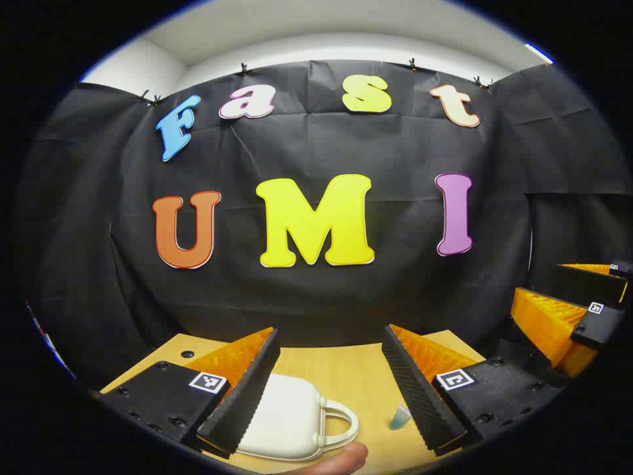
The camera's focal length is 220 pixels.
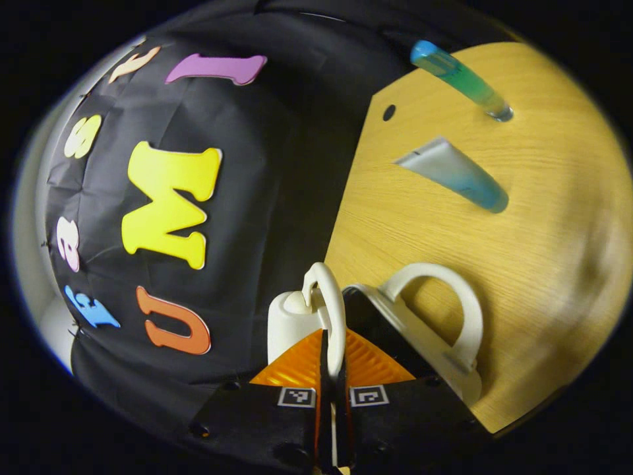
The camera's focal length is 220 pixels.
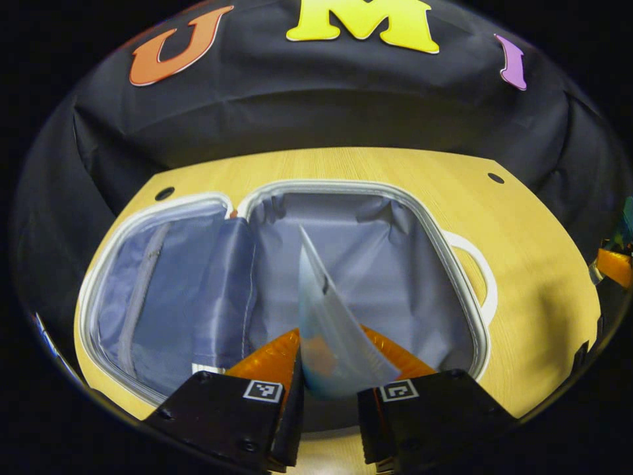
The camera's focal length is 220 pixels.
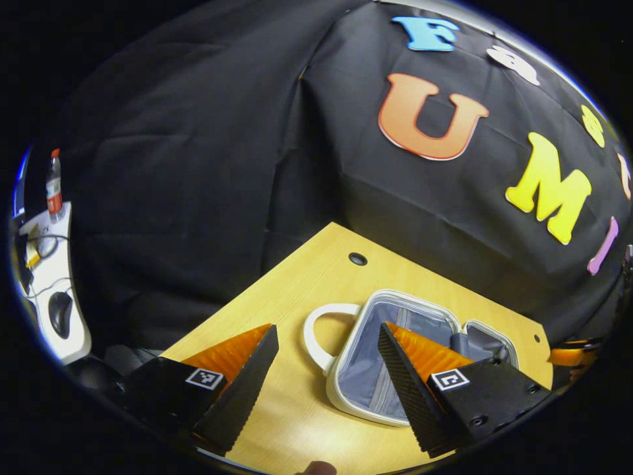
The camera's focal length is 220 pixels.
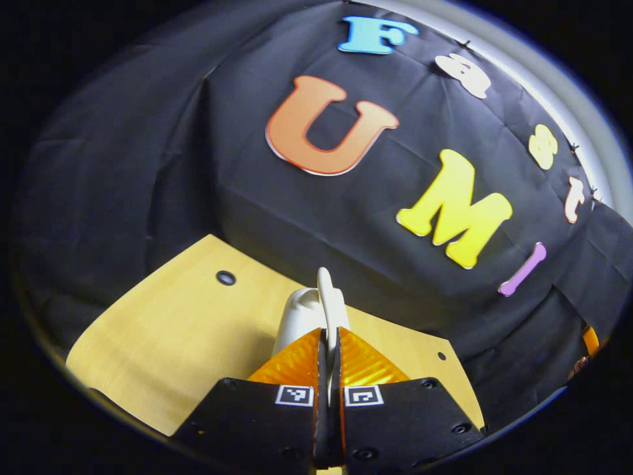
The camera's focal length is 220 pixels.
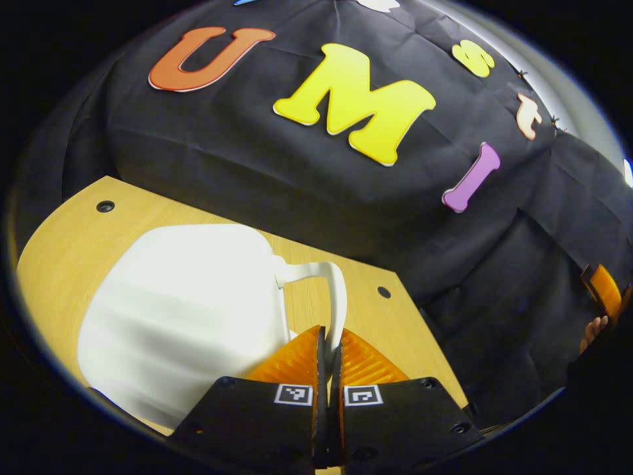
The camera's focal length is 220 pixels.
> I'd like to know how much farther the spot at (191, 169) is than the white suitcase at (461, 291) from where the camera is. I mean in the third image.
About 28.7 cm.
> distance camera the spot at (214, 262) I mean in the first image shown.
60.4 cm or so.
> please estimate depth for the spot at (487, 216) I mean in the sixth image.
About 62.9 cm from the camera.
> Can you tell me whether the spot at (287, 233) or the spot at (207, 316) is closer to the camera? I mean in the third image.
the spot at (207, 316)
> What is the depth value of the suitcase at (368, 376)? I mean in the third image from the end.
19.3 cm from the camera.
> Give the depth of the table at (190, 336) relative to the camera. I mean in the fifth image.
The depth is 27.3 cm.
